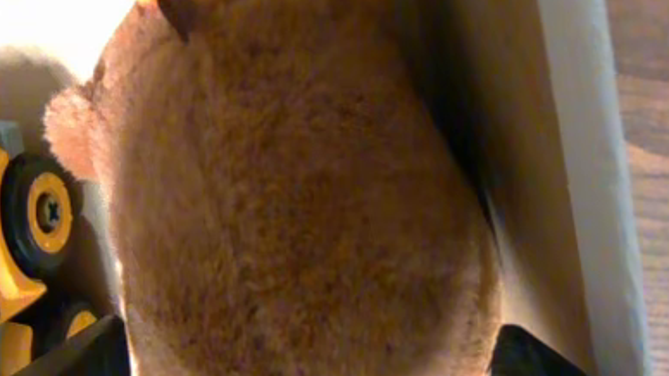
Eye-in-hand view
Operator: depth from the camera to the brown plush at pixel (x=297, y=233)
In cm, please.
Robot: About 9.9 cm.
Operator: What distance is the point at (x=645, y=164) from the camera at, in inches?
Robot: About 6.7 in.
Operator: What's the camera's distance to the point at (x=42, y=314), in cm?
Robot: About 16.2 cm.
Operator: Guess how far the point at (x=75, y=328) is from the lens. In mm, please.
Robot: About 166 mm.
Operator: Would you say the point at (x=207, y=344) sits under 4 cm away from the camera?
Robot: No.
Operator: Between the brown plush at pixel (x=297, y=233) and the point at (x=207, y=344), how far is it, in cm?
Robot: About 2.4 cm.
